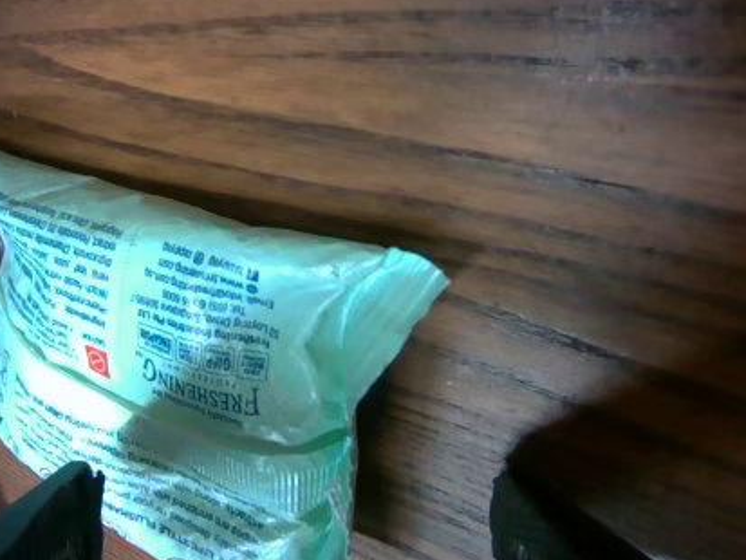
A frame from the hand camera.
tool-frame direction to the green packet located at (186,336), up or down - up
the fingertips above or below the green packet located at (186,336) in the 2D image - below
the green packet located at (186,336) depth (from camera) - 94mm
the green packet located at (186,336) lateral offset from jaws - 20mm to the left
